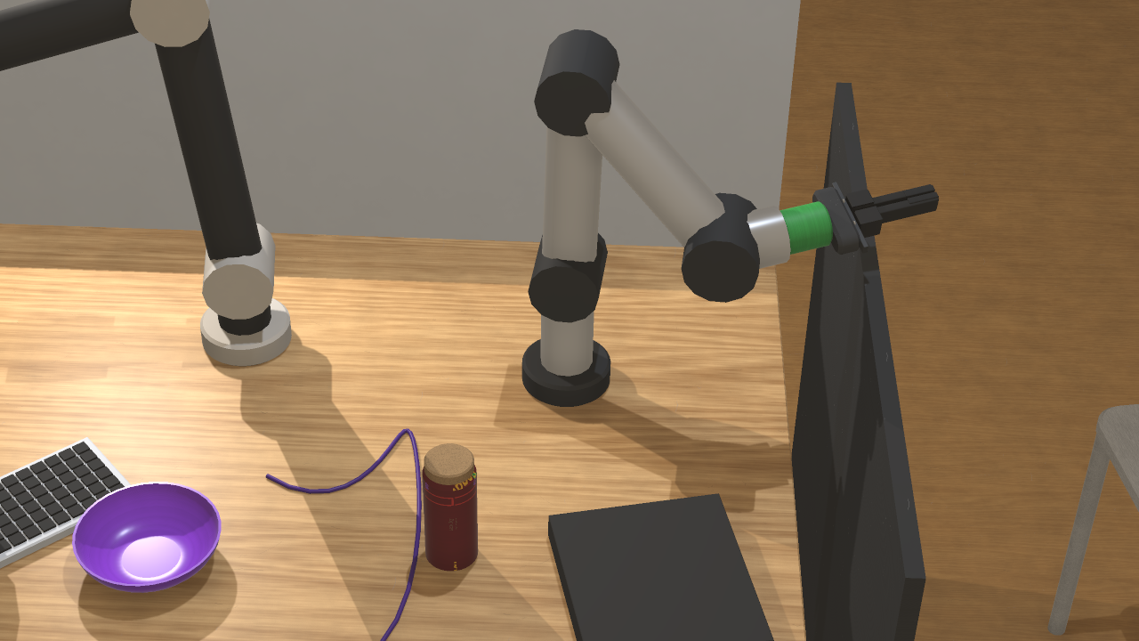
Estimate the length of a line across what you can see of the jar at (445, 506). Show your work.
Real size ≈ 5.9 cm
Edges: (423, 507), (476, 506)
Size in the image = √((476 − 423)² + (507 − 506)²) = 53 px
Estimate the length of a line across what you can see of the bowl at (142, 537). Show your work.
Real size ≈ 16.9 cm
Edges: (73, 553), (220, 521)
Size in the image = √((220 − 73)² + (553 − 521)²) = 150 px
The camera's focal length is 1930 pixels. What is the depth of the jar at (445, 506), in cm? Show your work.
Depth = focal length × real size ÷ size in the image = 1930 × 5.9 ÷ 53 = 214.8 cm
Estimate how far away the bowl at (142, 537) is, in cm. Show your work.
Depth = focal length × real size ÷ size in the image = 1930 × 16.9 ÷ 150 = 217.4 cm
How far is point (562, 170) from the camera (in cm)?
227.3
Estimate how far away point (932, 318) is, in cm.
378.6
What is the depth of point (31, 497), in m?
2.305
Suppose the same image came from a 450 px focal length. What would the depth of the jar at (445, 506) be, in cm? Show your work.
Depth = focal length × real size ÷ size in the image = 450 × 5.9 ÷ 53 = 50.1 cm
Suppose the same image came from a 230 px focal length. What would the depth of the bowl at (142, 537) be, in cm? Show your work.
Depth = focal length × real size ÷ size in the image = 230 × 16.9 ÷ 150 = 25.9 cm
